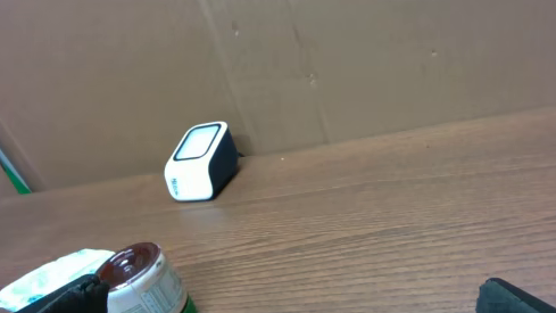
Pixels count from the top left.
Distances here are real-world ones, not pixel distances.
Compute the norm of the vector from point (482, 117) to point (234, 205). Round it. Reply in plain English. The distance is about 40 centimetres.
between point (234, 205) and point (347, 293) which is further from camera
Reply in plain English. Point (234, 205), it's more distant.
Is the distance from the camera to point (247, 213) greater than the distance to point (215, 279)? yes
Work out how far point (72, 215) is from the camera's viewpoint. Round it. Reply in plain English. It's roughly 72 centimetres from the lens.
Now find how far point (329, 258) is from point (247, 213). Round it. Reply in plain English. My estimate is 17 centimetres.
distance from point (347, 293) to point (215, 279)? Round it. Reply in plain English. It's about 15 centimetres.
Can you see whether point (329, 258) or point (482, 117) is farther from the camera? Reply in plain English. Point (482, 117) sits farther back.
